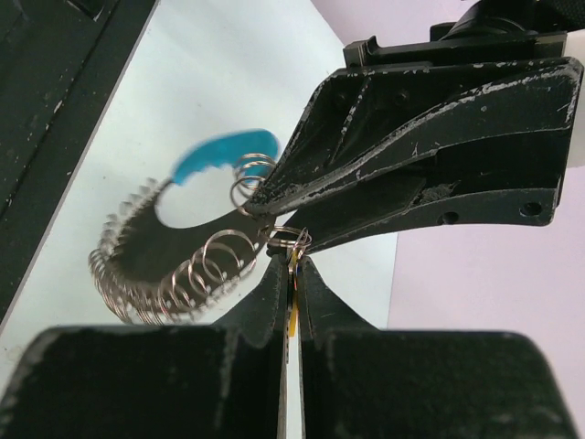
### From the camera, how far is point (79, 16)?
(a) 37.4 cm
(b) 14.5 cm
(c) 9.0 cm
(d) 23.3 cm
(a) 37.4 cm

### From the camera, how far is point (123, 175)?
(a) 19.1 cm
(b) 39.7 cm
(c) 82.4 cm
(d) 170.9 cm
(b) 39.7 cm

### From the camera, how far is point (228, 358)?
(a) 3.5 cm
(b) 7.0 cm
(a) 3.5 cm

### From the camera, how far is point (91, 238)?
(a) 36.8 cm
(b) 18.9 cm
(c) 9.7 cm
(a) 36.8 cm

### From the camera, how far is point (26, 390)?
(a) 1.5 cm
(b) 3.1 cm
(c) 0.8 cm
(b) 3.1 cm

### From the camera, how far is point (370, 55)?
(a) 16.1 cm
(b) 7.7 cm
(a) 16.1 cm

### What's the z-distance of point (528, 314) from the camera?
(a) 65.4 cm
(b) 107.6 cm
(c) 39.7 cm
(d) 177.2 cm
(a) 65.4 cm

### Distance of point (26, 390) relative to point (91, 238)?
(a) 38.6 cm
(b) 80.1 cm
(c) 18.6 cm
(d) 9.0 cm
(a) 38.6 cm

